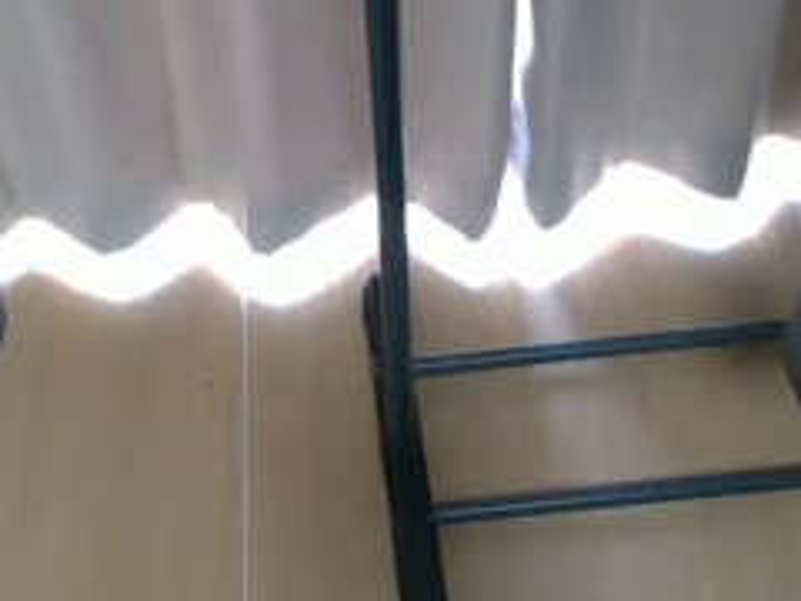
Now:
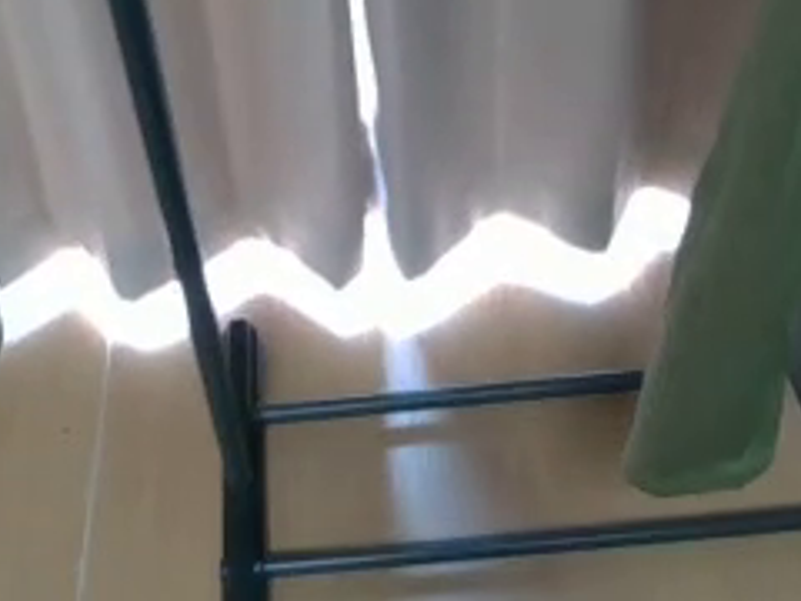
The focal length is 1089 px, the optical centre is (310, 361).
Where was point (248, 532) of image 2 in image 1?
[411, 481]
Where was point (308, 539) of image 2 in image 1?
[472, 487]
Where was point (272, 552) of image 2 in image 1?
[437, 500]
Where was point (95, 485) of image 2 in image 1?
[248, 440]
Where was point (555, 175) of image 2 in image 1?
[694, 127]
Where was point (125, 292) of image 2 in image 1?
[259, 246]
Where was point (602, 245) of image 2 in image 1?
[733, 194]
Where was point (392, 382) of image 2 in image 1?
[537, 332]
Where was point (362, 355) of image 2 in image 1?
[498, 306]
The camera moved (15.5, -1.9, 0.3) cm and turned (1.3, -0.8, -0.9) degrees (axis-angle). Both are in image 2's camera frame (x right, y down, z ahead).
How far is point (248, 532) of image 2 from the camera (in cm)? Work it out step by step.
Same point in image 1: (411, 481)
Lens distortion: small
Corrected for the turn = (411, 481) rotated by (-1.3, 0.8, 0.9) degrees = (425, 508)
Parallax in x = 425 - 248 = 177 px
Pixels from centre = 425 - 310 = 115 px
Depth = (focal length * move right - pixels from centre * move ahead) / parallax = (1089 * 15.5 - 115 * 0.3) / 177 = (16879.5 - 34.5) / 177 = 16845 / 177 = 95.2 cm
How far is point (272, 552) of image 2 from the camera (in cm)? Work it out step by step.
Same point in image 1: (437, 500)
Lens distortion: small
Corrected for the turn = (437, 500) rotated by (-1.3, 0.8, 0.9) degrees = (450, 528)
Parallax in x = 450 - 272 = 178 px
Pixels from centre = 450 - 310 = 140 px
Depth = (focal length * move right - pixels from centre * move ahead) / parallax = (1089 * 15.5 - 140 * 0.3) / 178 = (16879.5 - 42) / 178 = 16837.5 / 178 = 94.6 cm
